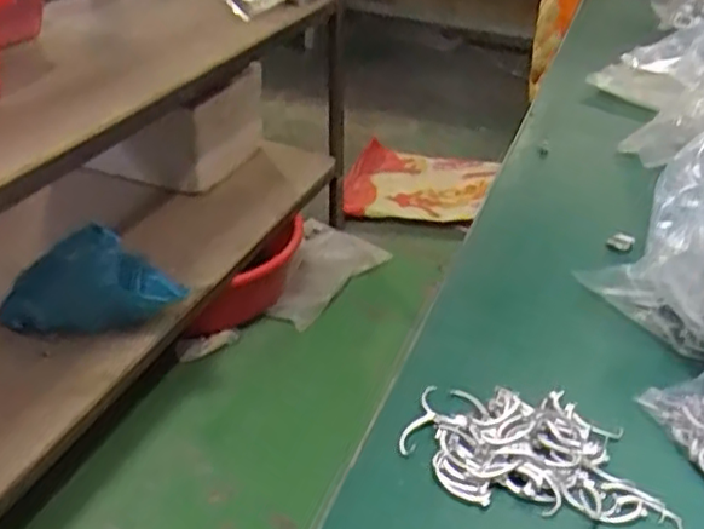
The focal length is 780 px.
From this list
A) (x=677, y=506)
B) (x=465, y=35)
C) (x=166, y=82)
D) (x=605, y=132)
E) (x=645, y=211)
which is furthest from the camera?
(x=465, y=35)

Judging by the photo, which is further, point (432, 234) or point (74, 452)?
point (432, 234)

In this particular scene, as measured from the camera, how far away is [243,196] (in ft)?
5.615

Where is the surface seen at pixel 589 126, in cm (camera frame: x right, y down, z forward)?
(23.5, -13.6, 76.6)

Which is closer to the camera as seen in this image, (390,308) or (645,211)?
(645,211)

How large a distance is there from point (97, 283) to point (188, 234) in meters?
0.360

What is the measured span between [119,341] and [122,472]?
24.0cm

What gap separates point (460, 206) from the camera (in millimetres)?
1852

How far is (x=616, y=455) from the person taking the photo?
1.308 feet

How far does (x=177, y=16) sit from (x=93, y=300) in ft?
2.239

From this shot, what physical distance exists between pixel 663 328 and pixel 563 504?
16.8 cm

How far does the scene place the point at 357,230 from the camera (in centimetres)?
187.5

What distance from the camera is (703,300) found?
45.7 cm

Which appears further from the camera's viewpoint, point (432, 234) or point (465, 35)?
point (465, 35)

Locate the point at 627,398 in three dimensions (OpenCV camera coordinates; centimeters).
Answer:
(15.7, 7.6, 44.0)

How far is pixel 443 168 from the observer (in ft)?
6.525

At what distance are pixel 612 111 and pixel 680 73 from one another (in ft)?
0.306

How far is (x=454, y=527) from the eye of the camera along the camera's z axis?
0.361m

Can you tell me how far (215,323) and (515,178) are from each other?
104.3 centimetres

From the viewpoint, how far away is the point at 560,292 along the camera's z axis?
522mm

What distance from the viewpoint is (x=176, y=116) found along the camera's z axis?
1.592 metres

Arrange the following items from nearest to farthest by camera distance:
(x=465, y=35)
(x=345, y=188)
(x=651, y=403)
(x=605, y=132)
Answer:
(x=651, y=403) → (x=605, y=132) → (x=345, y=188) → (x=465, y=35)

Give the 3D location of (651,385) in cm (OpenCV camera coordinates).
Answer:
(17.1, 6.9, 44.1)
